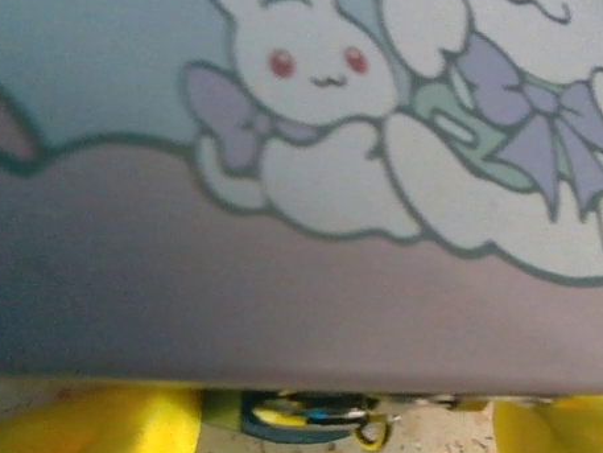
Operator: How far back from the lens is the spot at 268,441? In cm, please. Leave out the unit.
Robot: 10.5
Operator: How far does the spot at 562,433 lie from the point of view of this shot? In cm, please. Leave out the unit.
Robot: 6.6
Operator: The spot at 137,296 is how far from the camera? In cm, please. Leave out the unit.
Robot: 3.1
Operator: Distance of the spot at 79,403 from the lens? In cm, please. Leave out the unit.
Robot: 7.9
